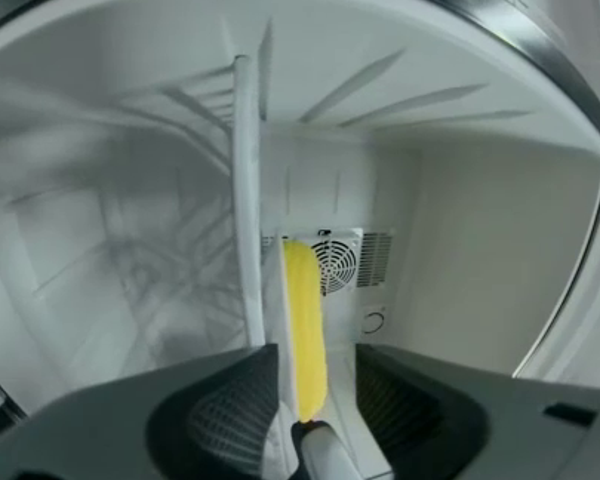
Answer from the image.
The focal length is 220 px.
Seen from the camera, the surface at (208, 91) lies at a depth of 100 millimeters.
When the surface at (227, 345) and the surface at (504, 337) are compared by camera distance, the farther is the surface at (227, 345).
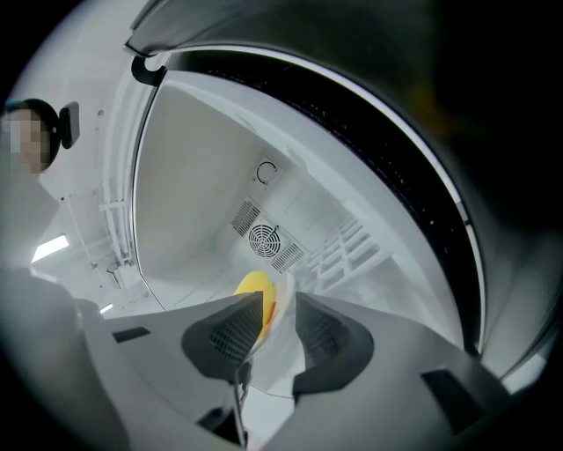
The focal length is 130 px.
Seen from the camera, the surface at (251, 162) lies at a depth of 260 millimeters.
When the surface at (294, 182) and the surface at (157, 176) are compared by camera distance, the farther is the surface at (294, 182).
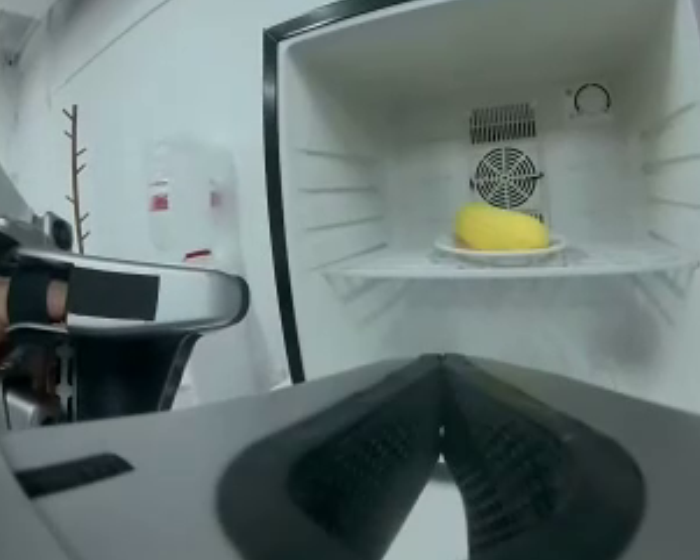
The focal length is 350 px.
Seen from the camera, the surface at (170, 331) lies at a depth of 142 millimeters.
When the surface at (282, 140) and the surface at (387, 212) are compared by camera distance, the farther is the surface at (387, 212).
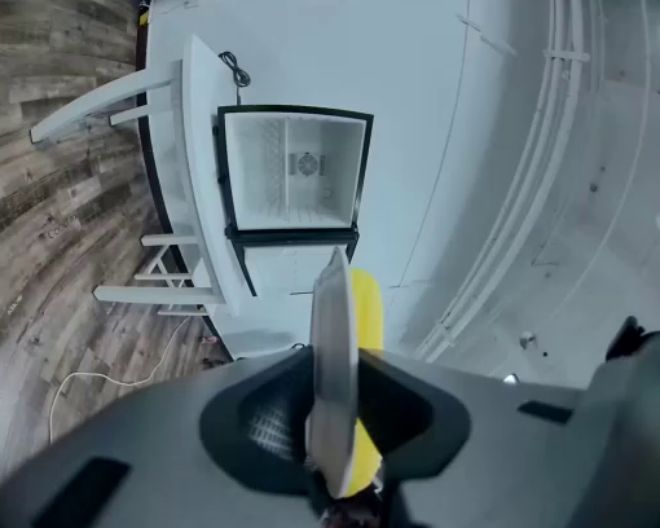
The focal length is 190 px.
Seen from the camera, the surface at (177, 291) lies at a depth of 679 millimeters.
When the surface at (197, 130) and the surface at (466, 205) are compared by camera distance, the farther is the surface at (466, 205).
